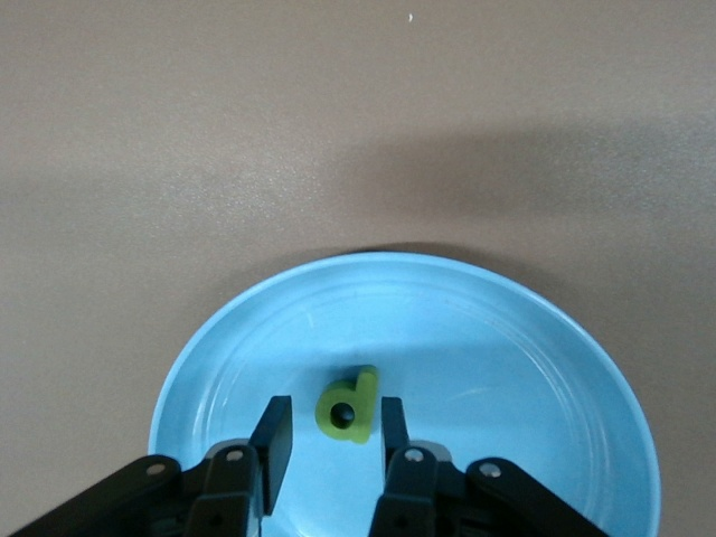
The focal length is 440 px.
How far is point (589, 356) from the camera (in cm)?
15.2
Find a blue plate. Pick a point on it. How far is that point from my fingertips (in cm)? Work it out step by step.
Where the fingertips would meet: pixel (334, 437), depth ≈ 16.4 cm
Blue plate: pixel (496, 375), depth ≈ 17.4 cm
Forward = object depth - fingertip depth = 17.4 - 16.4 = 1.0 cm
Right of the fingertips ≈ 6.4 cm
Down from the fingertips ≈ -2.1 cm
Straight-line distance = √(forward² + right² + down²) = √(1.0² + 6.4² + (-2.1)²) = 6.8 cm
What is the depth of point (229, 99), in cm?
17.1
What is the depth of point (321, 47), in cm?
16.4
